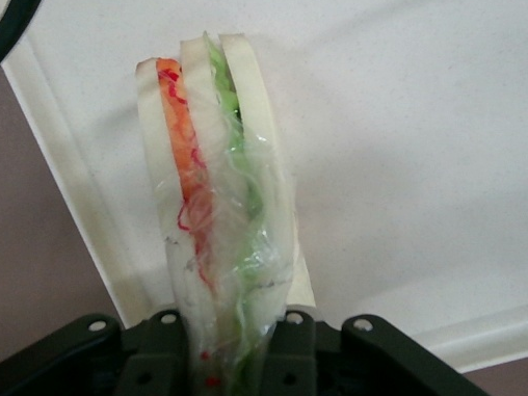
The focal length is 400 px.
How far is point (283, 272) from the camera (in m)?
0.114
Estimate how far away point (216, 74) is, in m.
0.134
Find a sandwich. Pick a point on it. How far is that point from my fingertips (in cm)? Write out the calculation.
Where the fingertips would meet: at (243, 287), depth ~ 16.3 cm
Sandwich: at (213, 205), depth ~ 11.6 cm
Ahead = object depth - fingertip depth = 11.6 - 16.3 = -4.7 cm
Right of the fingertips ~ -0.5 cm
Down from the fingertips ~ -3.9 cm
Distance = sqrt(ahead**2 + right**2 + down**2) = sqrt((-4.7)**2 + (-0.5)**2 + (-3.9)**2) = 6.1 cm
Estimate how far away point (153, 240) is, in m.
0.202
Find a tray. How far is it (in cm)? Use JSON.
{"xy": [437, 90], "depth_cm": 18.0}
